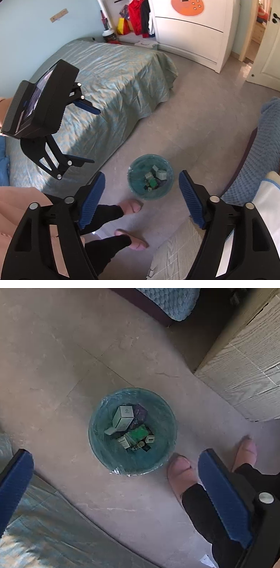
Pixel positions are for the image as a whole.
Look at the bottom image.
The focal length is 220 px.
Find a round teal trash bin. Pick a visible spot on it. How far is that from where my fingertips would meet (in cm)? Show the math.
Where the fingertips would meet: at (115, 458), depth ≈ 13.1 cm
Round teal trash bin: at (95, 430), depth ≈ 59.2 cm
Ahead = object depth - fingertip depth = 59.2 - 13.1 = 46.1 cm
Right of the fingertips ≈ -5.5 cm
Down from the fingertips ≈ 4.6 cm
Total distance = √(ahead² + right² + down²) = √(46.1² + (-5.5)² + 4.6²) = 46.7 cm
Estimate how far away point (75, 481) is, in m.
0.813
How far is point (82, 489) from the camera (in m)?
0.806
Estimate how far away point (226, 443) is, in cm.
83.0
